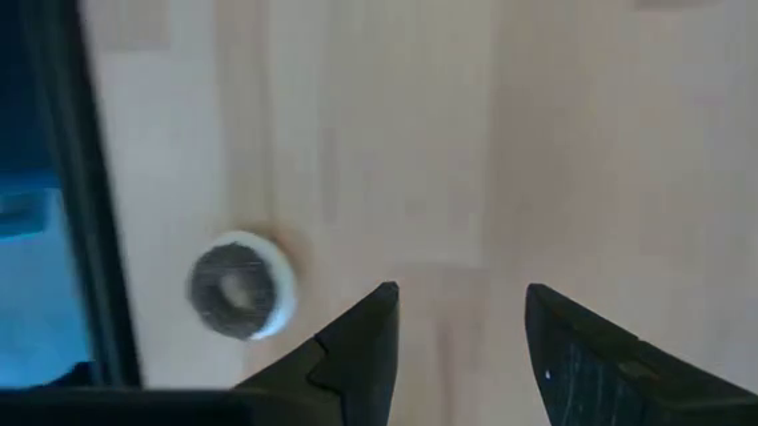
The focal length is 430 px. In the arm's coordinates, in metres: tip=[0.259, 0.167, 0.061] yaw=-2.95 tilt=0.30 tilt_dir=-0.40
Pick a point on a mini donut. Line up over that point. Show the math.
Mini donut: pixel (241, 285)
Where the gripper would land: (500, 251)
Offset right in the picture ≈ -0.110 m
Offset up in the picture ≈ -0.017 m
Picture right, in the arm's axes = (cos(yaw), sin(yaw)) = (cos(-2.95), sin(-2.95)) = (-0.982, -0.190)
Picture up, in the arm's axes = (-sin(yaw), cos(yaw)) = (0.190, -0.982)
Move = offset right × picture right + offset up × picture up = -0.110 × (-0.982, -0.190) + (-0.017) × (0.190, -0.982) = (0.105, 0.038) m
Goal = tip + move = (0.259, 0.167) + (0.105, 0.038) = (0.364, 0.205) m
Length of the move = √(0.105² + 0.038²) = 0.112 m
Lined up before moving (within 0.02 m)? 0.112 ≥ 0.02, so no
